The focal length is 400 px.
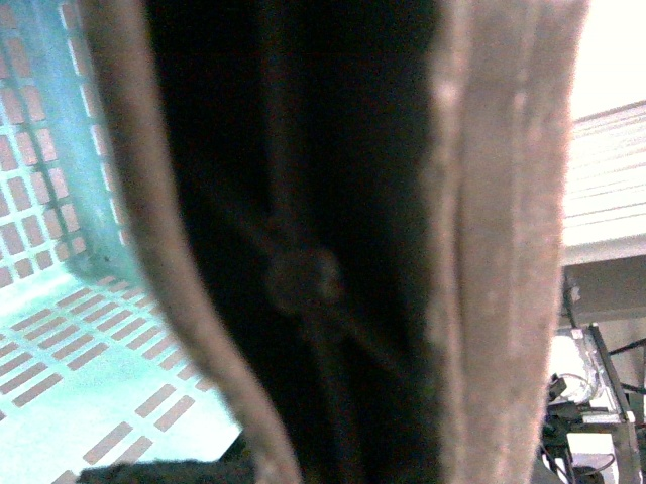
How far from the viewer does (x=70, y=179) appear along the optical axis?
0.278m

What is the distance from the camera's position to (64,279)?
292 millimetres

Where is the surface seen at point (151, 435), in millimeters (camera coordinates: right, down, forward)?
(-87, 95, 203)

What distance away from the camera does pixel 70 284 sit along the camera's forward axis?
0.292 meters

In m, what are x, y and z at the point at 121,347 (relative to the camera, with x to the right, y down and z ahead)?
(-0.126, 0.062, 0.251)

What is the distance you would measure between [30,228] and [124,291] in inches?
2.88

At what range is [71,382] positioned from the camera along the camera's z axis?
227mm

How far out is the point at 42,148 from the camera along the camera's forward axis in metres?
0.260

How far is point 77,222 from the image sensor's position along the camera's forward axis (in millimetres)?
291

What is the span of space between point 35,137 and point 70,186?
38 mm

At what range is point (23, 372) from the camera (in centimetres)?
23.0

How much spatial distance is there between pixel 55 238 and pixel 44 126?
0.077 meters

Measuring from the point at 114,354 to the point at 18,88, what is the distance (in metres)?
0.170

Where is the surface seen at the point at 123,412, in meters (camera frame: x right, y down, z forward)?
(-0.106, 0.088, 0.213)

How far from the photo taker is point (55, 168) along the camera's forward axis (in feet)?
0.887

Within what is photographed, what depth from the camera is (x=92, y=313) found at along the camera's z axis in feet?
0.897
